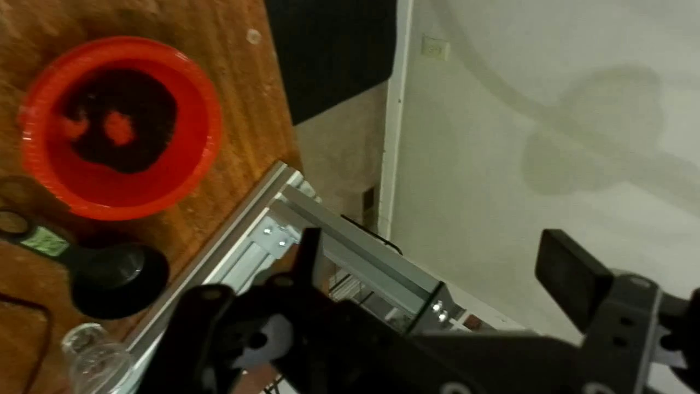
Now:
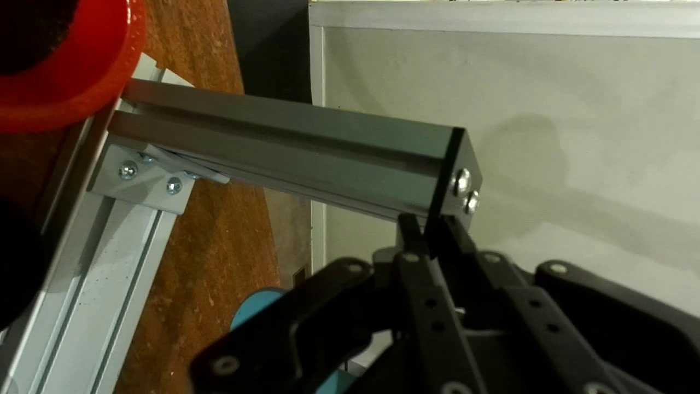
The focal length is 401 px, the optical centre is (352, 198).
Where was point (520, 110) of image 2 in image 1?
[622, 59]
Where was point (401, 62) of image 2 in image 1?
out of view
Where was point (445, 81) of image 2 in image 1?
[540, 17]
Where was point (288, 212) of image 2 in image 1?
[362, 136]
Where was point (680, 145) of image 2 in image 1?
out of view
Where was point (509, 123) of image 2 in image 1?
[606, 72]
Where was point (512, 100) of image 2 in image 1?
[614, 46]
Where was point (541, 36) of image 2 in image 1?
out of view
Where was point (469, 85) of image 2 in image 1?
[567, 23]
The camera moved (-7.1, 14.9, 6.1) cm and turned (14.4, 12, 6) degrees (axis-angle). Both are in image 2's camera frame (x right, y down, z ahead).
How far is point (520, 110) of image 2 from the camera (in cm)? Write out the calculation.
Same point in image 1: (622, 59)
Lens distortion: small
Without the rotation = (622, 59) rotated by (-14.4, -12, -6) degrees = (495, 154)
Parallax in y = 154 - 110 = 44 px
Pixels from centre = 154 - 198 = -44 px
Depth = (focal length × move down - pixels from centre × move ahead) / parallax = (401 × 14.9 - (-44) × 6.1) / 44 = (5974.9 - (-268.4)) / 44 = 6243.3 / 44 = 141.9 cm
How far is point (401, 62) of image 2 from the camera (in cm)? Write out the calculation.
Same point in image 1: out of view, so can't triangulate
Estimated depth ≈ 156.3 cm
